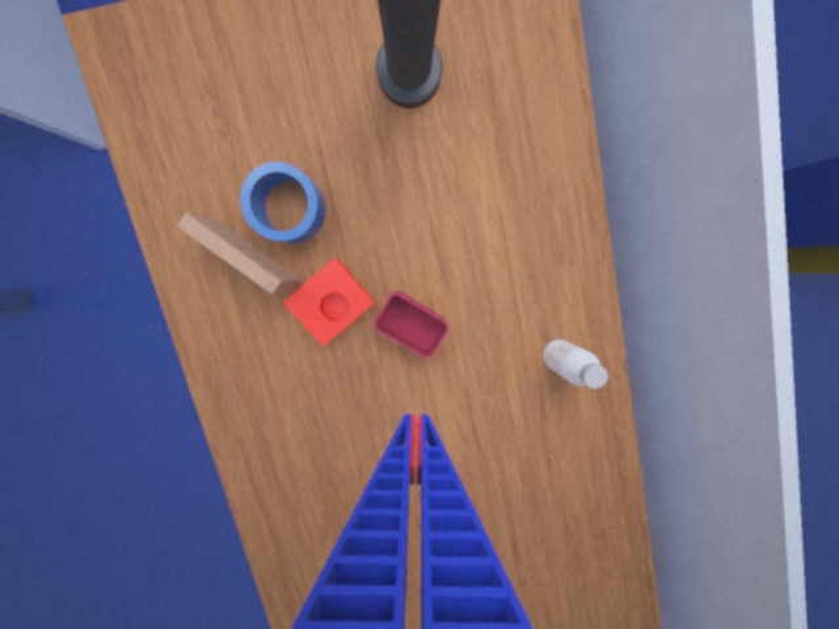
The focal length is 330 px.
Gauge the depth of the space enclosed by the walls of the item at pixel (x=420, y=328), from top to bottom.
Approx. 4.3 centimetres
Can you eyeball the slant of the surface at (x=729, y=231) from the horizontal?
Approx. 90°
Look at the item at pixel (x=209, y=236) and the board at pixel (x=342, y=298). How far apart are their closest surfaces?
Approx. 0.8 centimetres
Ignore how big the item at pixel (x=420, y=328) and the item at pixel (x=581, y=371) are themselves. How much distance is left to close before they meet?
Approx. 16.3 centimetres
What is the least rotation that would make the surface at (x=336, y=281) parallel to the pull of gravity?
Approx. 90°
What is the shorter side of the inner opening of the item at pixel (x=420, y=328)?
Approx. 5.6 centimetres
